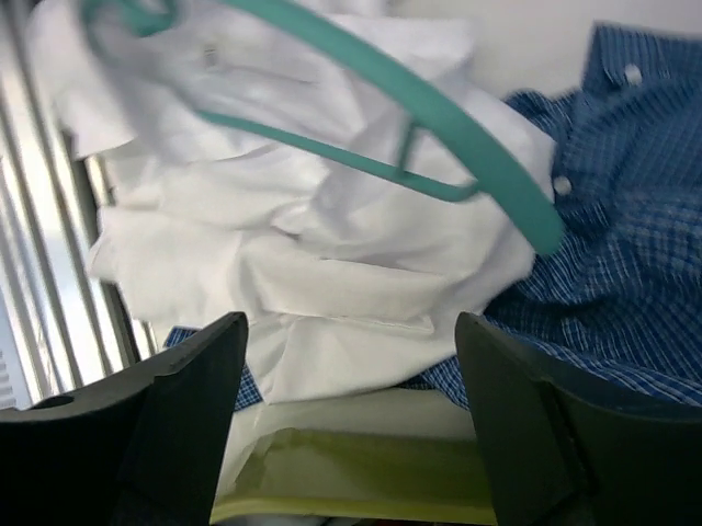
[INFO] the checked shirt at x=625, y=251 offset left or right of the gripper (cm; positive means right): +16
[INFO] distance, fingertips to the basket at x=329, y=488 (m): 0.16
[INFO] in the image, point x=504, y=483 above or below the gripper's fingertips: below
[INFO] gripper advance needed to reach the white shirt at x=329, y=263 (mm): 117
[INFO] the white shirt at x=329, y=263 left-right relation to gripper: left
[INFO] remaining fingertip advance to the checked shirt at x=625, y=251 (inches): 4
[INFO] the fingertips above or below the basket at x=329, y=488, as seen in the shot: above
